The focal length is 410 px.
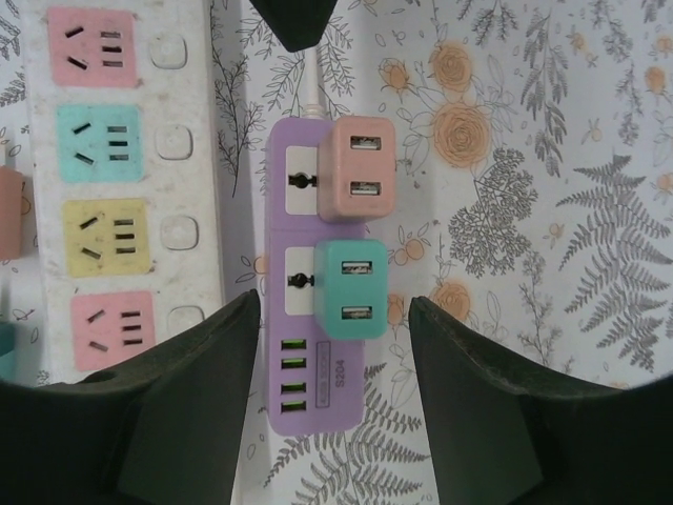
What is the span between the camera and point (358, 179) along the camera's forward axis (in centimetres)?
16.3

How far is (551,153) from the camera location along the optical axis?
0.275 metres

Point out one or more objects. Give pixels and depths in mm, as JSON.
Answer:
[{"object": "teal plug", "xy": [350, 286], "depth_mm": 164}, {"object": "pink plug", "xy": [358, 168], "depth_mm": 163}, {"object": "purple power strip", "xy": [313, 405], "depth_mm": 208}]

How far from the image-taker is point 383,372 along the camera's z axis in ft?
0.818

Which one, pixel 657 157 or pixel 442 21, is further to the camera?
pixel 657 157

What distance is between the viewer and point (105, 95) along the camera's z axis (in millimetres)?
183

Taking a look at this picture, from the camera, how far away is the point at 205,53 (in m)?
0.193

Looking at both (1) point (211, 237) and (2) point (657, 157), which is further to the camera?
(2) point (657, 157)

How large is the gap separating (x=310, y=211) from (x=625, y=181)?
0.771 ft

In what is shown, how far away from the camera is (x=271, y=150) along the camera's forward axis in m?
0.201

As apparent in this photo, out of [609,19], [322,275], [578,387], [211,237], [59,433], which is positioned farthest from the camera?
[609,19]

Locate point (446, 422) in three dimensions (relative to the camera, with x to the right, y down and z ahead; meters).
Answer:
(0.026, 0.041, 0.097)

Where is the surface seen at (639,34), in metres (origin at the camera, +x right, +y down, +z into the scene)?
(0.214, -0.154, 0.291)

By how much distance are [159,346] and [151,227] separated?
0.109 metres

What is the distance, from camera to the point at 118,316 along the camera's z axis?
0.609 feet

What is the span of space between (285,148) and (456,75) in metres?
0.129

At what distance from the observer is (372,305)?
166mm

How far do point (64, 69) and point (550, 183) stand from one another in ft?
0.922
